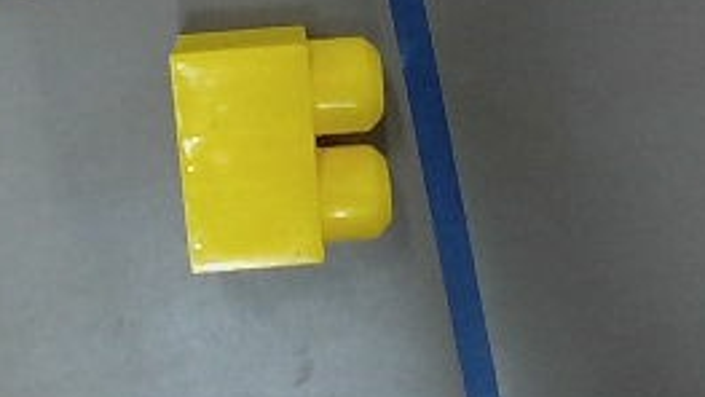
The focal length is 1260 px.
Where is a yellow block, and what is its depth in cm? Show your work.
Position in the image: (266, 194)
Opposite edges: (273, 27), (290, 263)
Size in the image = sqrt((290 - 273)^2 + (263 - 27)^2) = 237 px
Actual size ≈ 6.8 cm
Depth = focal length * actual size / size in the image = 1260 * 6.8 / 237 = 36.2 cm
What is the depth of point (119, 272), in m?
0.39
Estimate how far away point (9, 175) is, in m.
0.38
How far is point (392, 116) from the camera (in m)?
0.38
